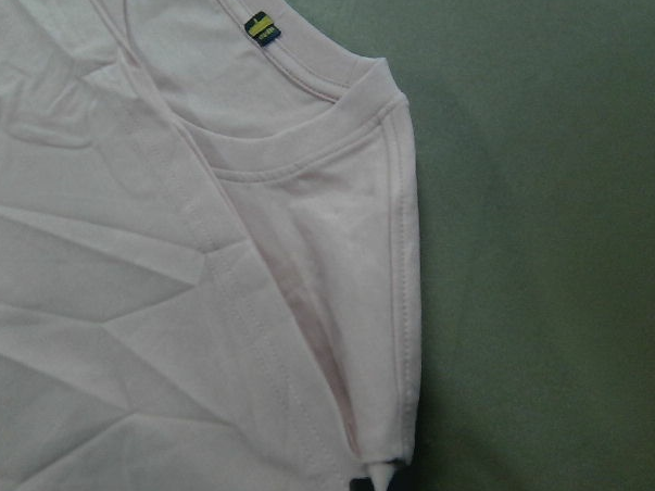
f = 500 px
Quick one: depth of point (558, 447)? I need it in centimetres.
19 centimetres
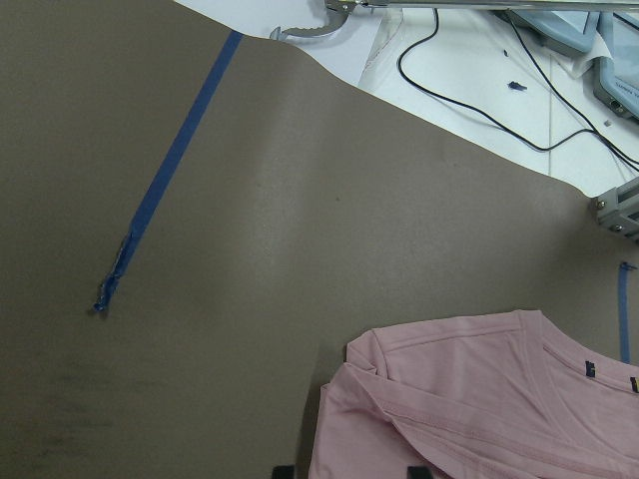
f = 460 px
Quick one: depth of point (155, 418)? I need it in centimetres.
26 centimetres
